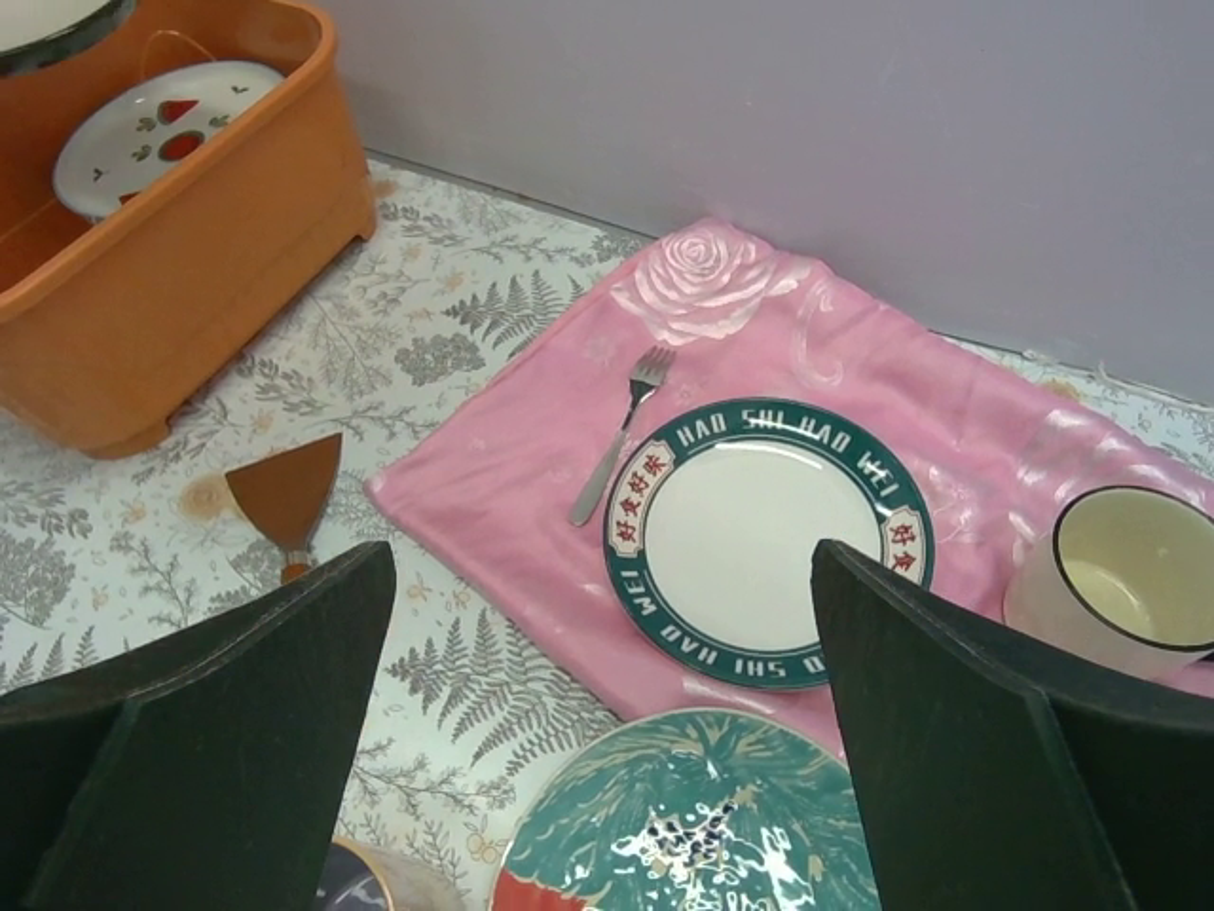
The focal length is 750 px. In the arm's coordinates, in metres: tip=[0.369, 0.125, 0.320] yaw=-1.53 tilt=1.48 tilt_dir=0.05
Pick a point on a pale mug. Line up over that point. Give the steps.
Pale mug: at (1114, 587)
Where the gripper would land: (658, 816)
Error right in the image ≈ 0.267 m
Error up in the image ≈ 0.115 m
Image right, in the arm's axes = (cos(yaw), sin(yaw)) = (cos(-1.53), sin(-1.53)) = (0.041, -0.999)
Image up, in the arm's axes = (-sin(yaw), cos(yaw)) = (0.999, 0.041)
Move = error right × image right + error up × image up = 0.267 × (0.041, -0.999) + 0.115 × (0.999, 0.041) = (0.126, -0.262) m
Goal = tip + move = (0.369, 0.125) + (0.126, -0.262) = (0.495, -0.137) m
Length of the move = √(0.126² + (-0.262)²) = 0.291 m
Lined up to begin with (within 0.02 m)? 0.291 ≥ 0.02, so no
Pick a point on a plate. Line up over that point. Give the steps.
Plate: at (723, 503)
Where the gripper would land: (658, 816)
Error right in the image ≈ 0.049 m
Error up in the image ≈ 0.186 m
Image right, in the arm's axes = (cos(yaw), sin(yaw)) = (cos(-1.53), sin(-1.53)) = (0.041, -0.999)
Image up, in the arm's axes = (-sin(yaw), cos(yaw)) = (0.999, 0.041)
Move = error right × image right + error up × image up = 0.049 × (0.041, -0.999) + 0.186 × (0.999, 0.041) = (0.188, -0.041) m
Goal = tip + move = (0.369, 0.125) + (0.188, -0.041) = (0.557, 0.084) m
Length of the move = √(0.188² + (-0.041)²) = 0.192 m
Lined up to begin with (within 0.02 m)? 0.192 ≥ 0.02, so no
